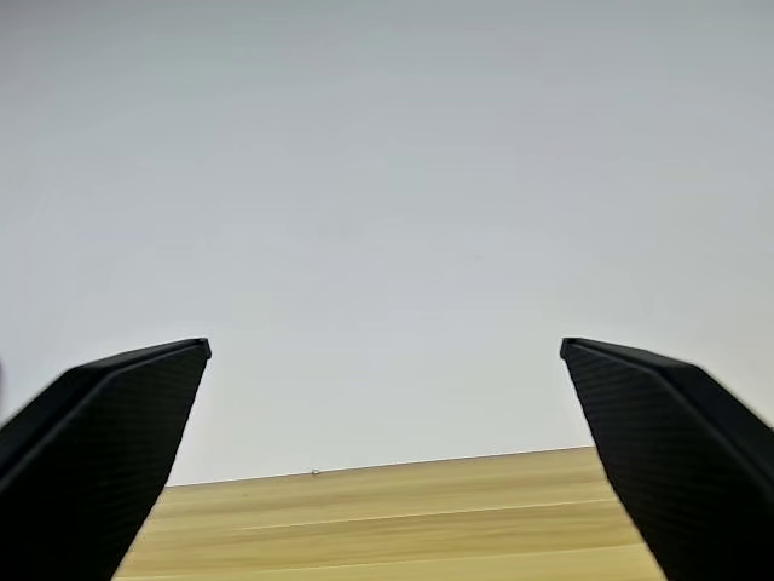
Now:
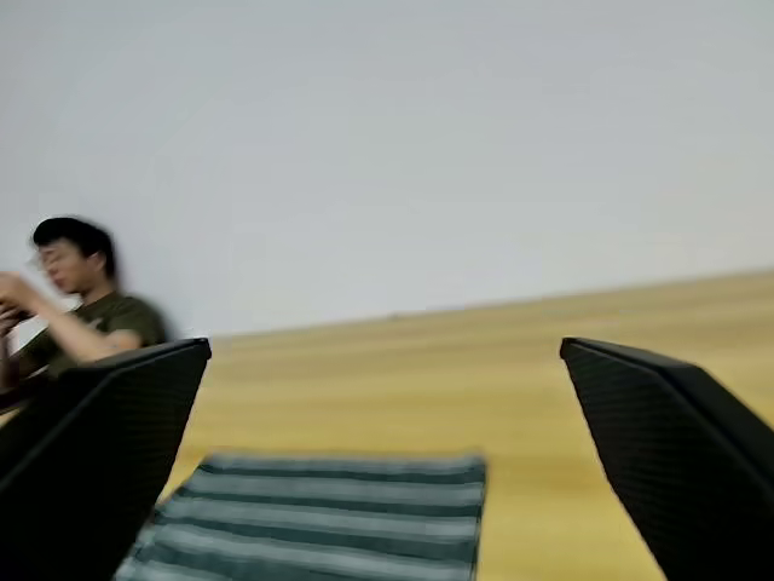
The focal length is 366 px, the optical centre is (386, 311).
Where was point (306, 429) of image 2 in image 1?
out of view
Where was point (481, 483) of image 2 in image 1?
out of view
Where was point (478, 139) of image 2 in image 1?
[403, 320]
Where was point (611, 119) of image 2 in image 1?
[509, 318]
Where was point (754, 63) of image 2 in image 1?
[611, 289]
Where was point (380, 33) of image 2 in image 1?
[324, 228]
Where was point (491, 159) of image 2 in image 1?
[414, 337]
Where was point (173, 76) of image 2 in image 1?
[119, 228]
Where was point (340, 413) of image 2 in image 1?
out of view
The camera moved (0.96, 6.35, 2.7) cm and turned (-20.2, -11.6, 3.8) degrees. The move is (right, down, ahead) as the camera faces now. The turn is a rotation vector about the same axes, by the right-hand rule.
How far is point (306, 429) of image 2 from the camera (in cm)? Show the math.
Match in image 1: out of view, so can't triangulate
Depth by eye ≈ 42.9 cm
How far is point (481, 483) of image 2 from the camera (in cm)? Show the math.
Match in image 1: out of view, so can't triangulate
Depth by eye ≈ 27.8 cm
